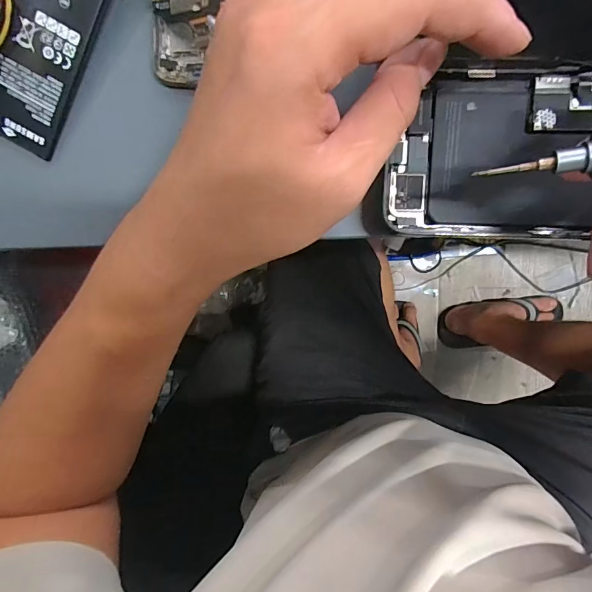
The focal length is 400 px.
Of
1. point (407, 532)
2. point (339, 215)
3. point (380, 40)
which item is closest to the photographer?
point (380, 40)

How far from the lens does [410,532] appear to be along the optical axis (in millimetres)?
246

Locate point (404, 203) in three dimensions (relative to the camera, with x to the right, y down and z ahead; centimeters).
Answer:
(5.3, -4.4, 19.4)

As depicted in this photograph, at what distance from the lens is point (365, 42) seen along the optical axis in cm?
12.2

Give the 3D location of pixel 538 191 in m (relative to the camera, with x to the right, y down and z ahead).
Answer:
(0.114, -0.049, 0.188)

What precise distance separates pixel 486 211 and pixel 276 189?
0.110m

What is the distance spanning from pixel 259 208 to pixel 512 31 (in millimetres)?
105

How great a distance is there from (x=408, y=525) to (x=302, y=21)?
0.897 feet

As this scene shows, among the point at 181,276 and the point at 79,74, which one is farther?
the point at 79,74

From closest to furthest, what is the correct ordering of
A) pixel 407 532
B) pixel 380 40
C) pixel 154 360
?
pixel 380 40 < pixel 154 360 < pixel 407 532

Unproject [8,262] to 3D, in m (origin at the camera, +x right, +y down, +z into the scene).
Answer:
(-0.409, -0.047, 0.577)

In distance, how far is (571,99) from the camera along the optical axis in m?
0.183

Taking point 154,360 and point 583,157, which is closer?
point 583,157

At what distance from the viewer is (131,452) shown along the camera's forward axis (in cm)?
29.5

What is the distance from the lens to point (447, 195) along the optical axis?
192 millimetres

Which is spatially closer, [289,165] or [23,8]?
[289,165]

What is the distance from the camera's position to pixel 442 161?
190 millimetres

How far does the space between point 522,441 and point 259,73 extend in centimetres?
54.6

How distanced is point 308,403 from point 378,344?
0.387 ft

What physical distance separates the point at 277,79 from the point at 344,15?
0.026 meters

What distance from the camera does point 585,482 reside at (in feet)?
1.518

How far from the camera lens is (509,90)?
0.607 ft

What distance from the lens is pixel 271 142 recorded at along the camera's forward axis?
0.130 m
